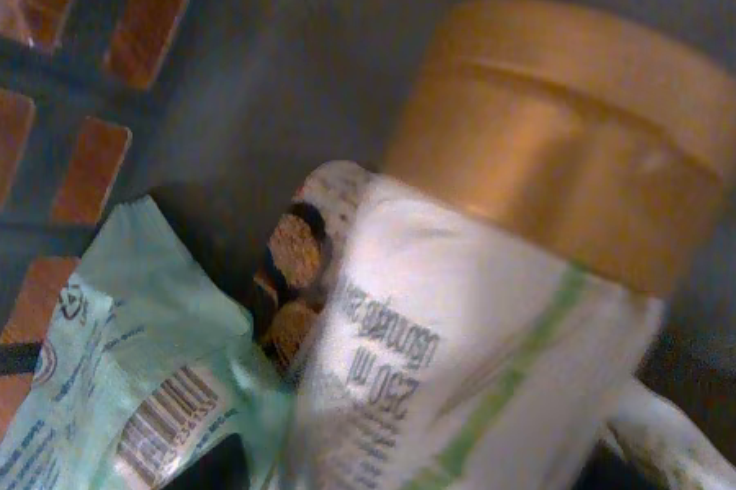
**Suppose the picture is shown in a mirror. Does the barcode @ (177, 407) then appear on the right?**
yes

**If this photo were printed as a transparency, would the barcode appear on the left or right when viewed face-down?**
right

